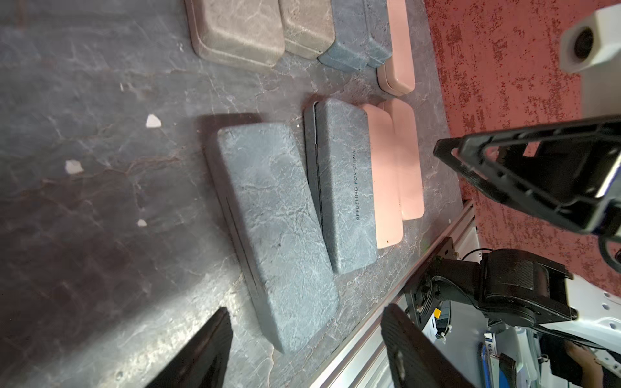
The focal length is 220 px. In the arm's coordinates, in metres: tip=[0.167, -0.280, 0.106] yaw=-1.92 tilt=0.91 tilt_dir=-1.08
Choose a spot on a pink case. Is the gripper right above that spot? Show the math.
Pink case: pixel (389, 222)
Going straight down, the gripper lands at: (225, 278)
Error right in the picture ≈ 0.187 m
Error up in the picture ≈ 0.042 m
Picture right, in the arm's axes = (cos(yaw), sin(yaw)) = (cos(-1.92), sin(-1.92)) = (-0.342, -0.940)
Picture up, in the arm's axes = (-sin(yaw), cos(yaw)) = (0.940, -0.342)
Move = error right × picture right + error up × picture up = 0.187 × (-0.342, -0.940) + 0.042 × (0.940, -0.342) = (-0.024, -0.190) m
Goal = tip + move = (0.167, -0.280) + (-0.024, -0.190) = (0.143, -0.470) m
Length of the move = √((-0.024)² + (-0.190)²) = 0.192 m
Lined up (within 0.02 m)? 0.192 ≥ 0.02, so no
